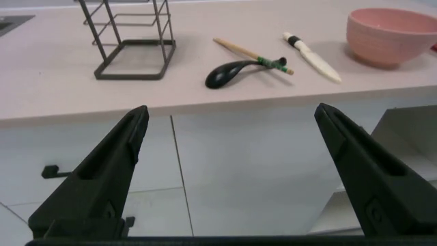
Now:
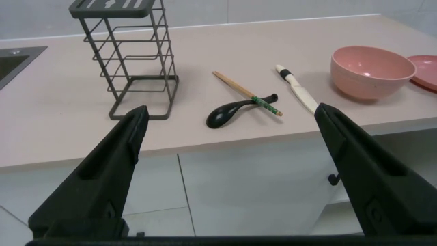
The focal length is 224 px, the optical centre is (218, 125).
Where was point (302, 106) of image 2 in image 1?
[314, 71]
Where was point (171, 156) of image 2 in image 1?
[164, 119]
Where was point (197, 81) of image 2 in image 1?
[196, 47]
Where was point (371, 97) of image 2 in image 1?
[393, 60]
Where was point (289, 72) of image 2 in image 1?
[298, 39]
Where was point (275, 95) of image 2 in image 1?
[283, 59]
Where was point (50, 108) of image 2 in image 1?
[29, 68]
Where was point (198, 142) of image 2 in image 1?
[194, 101]
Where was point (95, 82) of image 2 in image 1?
[82, 45]
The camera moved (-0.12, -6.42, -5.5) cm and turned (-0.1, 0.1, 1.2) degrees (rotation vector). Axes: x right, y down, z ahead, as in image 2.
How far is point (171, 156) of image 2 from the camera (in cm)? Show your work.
In image 1: (164, 119)
Lens distortion: small
With the camera's turn undone = (164, 119) rotated by (0.1, -0.1, -1.2) degrees = (163, 120)
Disparity in y = 120 - 156 = -36 px
Pixels from centre = 120 - 125 = -5 px
Depth = (focal length * move down - pixels from centre * move ahead) / disparity = (224 * (-6.42) - (-5) * (-5.5)) / (-36) = (-1438.08 - 27.5) / (-36) = -1465.58 / (-36) = 40.7 cm
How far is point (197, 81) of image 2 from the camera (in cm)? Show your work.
In image 1: (196, 47)
Lens distortion: small
With the camera's turn undone = (196, 47) rotated by (0.1, -0.1, -1.2) degrees = (194, 47)
Disparity in y = 47 - 81 = -34 px
Pixels from centre = 47 - 125 = -78 px
Depth = (focal length * move down - pixels from centre * move ahead) / disparity = (224 * (-6.42) - (-78) * (-5.5)) / (-34) = (-1438.08 - 429) / (-34) = -1867.08 / (-34) = 54.9 cm
